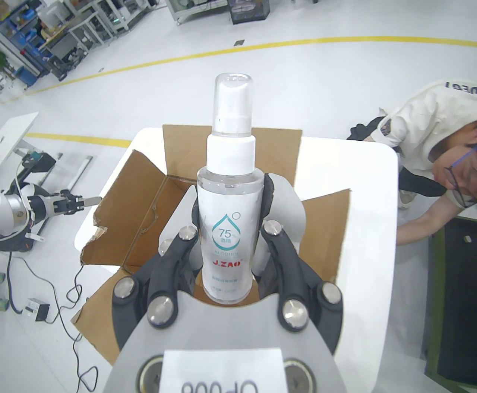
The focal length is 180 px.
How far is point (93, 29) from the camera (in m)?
3.48
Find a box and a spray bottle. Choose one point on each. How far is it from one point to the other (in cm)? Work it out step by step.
Box: pixel (131, 216), depth ≈ 34.5 cm
Spray bottle: pixel (231, 183), depth ≈ 9.4 cm
Difference across the image ≈ 20.8 cm
Depth difference = 34.5 − 9.4 = 25.1 cm
Straight-line distance = √(difference across the image² + depth difference²) = √(20.8² + 25.1²) = 32.6 cm
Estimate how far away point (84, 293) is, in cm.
124.3
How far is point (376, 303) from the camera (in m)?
0.34
